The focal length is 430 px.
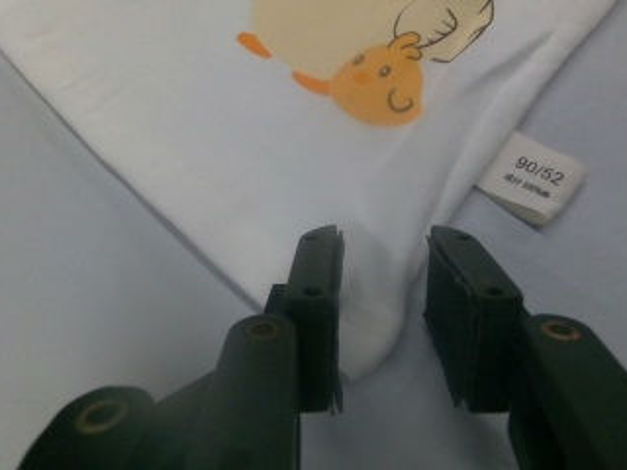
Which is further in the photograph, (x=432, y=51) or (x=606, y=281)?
(x=432, y=51)

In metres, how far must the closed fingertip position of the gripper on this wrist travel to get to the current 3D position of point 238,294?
0.039

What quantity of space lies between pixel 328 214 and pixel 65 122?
10.2 centimetres

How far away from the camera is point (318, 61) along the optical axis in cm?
14.3

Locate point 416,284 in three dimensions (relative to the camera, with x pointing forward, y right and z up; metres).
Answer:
(0.095, 0.023, -0.011)

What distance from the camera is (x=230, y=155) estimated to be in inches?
5.33

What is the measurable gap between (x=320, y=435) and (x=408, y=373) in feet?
0.084

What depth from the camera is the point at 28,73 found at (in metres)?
0.167

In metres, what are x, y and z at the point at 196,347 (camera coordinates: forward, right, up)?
(0.114, -0.030, -0.029)

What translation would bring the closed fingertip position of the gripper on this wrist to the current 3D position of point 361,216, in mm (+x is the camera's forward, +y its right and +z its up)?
(6, -4, 11)

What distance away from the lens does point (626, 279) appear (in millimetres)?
101

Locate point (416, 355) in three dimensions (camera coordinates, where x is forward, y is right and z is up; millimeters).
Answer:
(104, 26, -30)

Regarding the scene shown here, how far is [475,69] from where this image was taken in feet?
0.423

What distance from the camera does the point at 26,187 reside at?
5.75 inches

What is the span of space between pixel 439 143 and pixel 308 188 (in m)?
0.041

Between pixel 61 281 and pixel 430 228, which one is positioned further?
pixel 61 281

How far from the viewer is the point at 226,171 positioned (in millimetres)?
133

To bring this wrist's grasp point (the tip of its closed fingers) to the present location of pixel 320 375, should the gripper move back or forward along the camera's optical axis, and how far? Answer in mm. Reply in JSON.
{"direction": "back", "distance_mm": 35}

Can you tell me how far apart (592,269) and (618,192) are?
2.4 cm

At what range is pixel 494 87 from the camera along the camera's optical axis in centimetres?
12.6

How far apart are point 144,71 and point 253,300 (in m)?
0.099

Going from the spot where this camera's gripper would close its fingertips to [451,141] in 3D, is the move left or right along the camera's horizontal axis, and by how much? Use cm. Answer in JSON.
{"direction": "right", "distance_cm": 2.3}

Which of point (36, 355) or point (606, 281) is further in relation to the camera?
point (36, 355)

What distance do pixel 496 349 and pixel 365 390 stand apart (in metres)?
0.044

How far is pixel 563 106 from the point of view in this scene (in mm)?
123
